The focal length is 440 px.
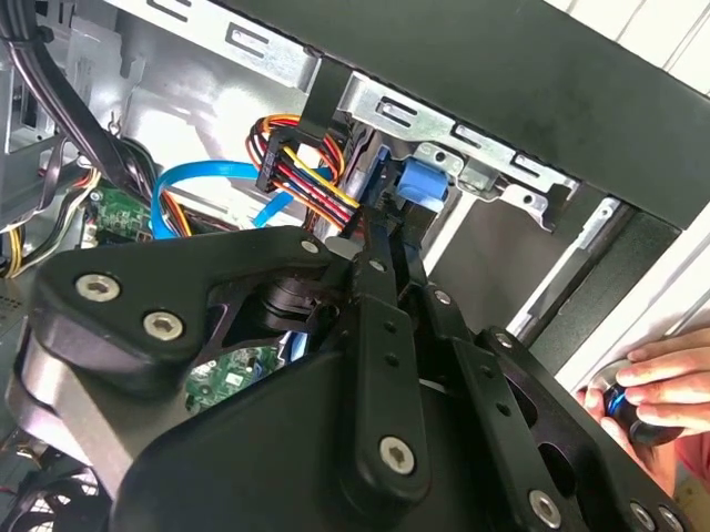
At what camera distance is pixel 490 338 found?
11.8 cm

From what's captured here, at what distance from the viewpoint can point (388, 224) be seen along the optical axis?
15.4cm

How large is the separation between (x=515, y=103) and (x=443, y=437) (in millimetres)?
97

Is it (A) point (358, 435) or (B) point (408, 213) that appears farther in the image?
(B) point (408, 213)

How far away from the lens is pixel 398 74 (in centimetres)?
12.5

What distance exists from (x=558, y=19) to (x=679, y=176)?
64 millimetres

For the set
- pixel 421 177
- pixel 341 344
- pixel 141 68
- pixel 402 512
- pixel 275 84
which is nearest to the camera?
pixel 402 512

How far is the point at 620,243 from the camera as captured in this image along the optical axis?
14.8cm

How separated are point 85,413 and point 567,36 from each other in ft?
0.462

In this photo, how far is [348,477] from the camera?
0.060m

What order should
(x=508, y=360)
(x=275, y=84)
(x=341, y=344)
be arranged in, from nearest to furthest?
(x=341, y=344)
(x=508, y=360)
(x=275, y=84)

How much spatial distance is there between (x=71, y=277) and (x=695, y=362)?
16.85 inches

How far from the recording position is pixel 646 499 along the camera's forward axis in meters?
0.080

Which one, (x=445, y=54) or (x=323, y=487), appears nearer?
(x=323, y=487)

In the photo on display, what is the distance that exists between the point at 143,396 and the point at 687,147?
0.524 feet

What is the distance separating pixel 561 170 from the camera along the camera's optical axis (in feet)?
0.453

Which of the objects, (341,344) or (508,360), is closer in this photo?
(341,344)

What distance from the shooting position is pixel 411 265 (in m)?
0.138

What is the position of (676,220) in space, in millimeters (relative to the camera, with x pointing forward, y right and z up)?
(143, 106, 14)

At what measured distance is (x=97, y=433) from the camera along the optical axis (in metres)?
0.065

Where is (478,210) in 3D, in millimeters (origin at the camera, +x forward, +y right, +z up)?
(292, 84, 36)

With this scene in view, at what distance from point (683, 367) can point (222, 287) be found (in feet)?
1.312

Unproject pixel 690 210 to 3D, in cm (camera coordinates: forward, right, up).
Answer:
(14.2, 11.0, 1.8)
